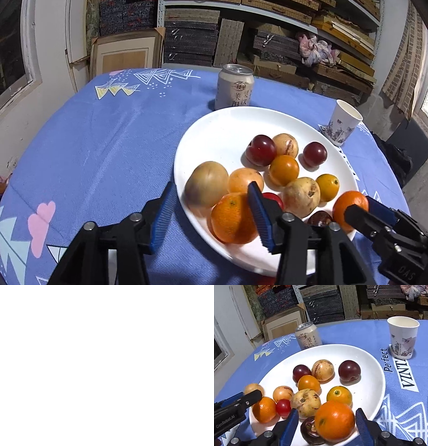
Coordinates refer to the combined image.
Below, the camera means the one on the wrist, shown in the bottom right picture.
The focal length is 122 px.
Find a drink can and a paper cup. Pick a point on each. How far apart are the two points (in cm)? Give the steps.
Drink can: at (307, 335), depth ≈ 29.6 cm
Paper cup: at (403, 335), depth ≈ 19.4 cm
Gap in the image plane ≈ 20.1 cm
Depth gap = 29.6 − 19.4 = 10.2 cm
Straight-line distance = √(gap in the image plane² + depth gap²) = √(20.1² + 10.2²) = 22.5 cm
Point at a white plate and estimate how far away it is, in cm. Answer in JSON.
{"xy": [367, 371], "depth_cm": 21.2}
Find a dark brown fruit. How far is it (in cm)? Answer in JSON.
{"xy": [309, 432], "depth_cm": 14.3}
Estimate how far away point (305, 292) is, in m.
1.033
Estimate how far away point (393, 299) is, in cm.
83.0
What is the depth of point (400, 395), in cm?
17.2
